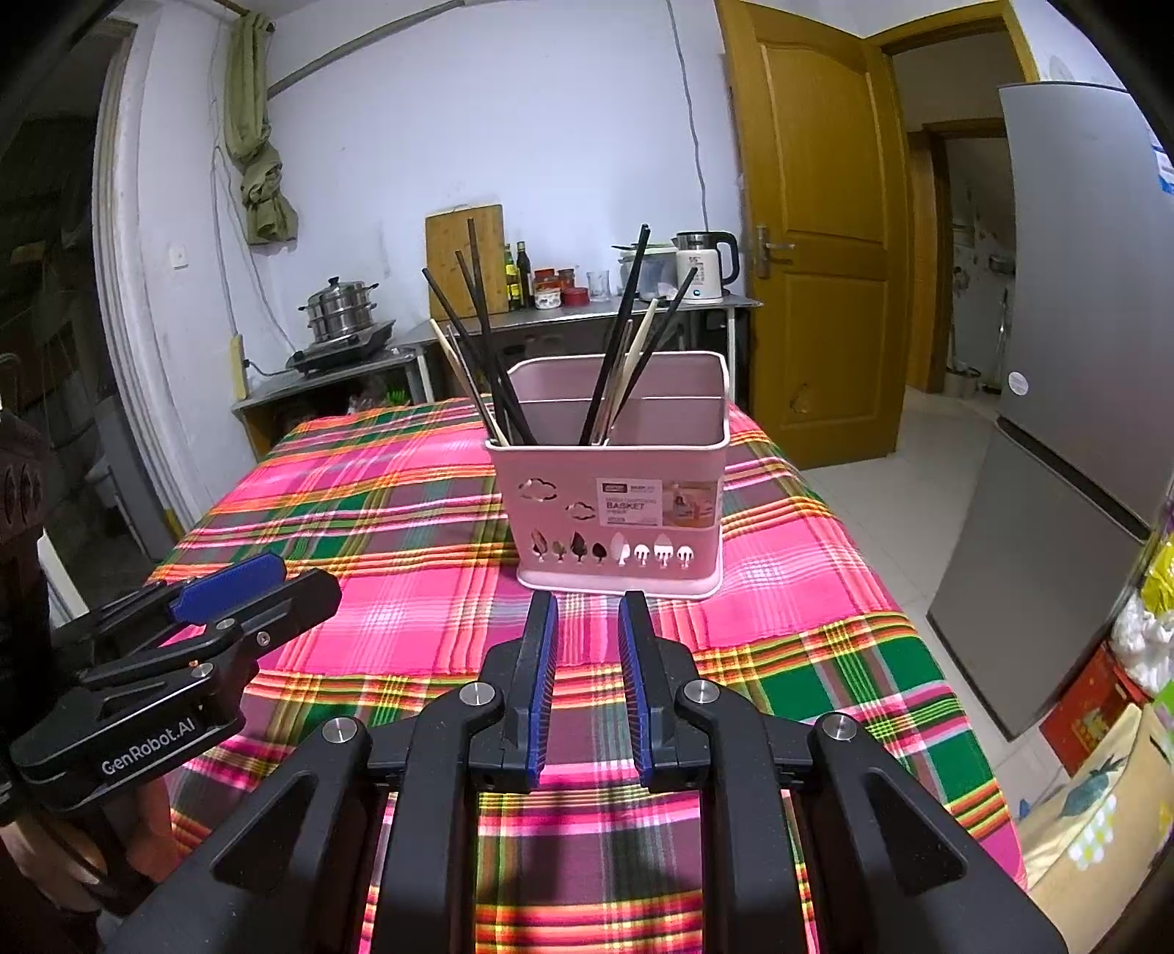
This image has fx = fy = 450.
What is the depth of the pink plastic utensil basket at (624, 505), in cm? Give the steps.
Actual size ~ 13.6 cm
Edges: (493, 465), (723, 476)
Size in pixels = sqrt((723 - 493)**2 + (476 - 465)**2) = 230 px
Depth = focal length * actual size / size in pixels = 450 * 13.6 / 230 = 26.6 cm
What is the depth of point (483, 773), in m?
0.064
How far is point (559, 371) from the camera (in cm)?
32.9
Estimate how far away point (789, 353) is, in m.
1.480
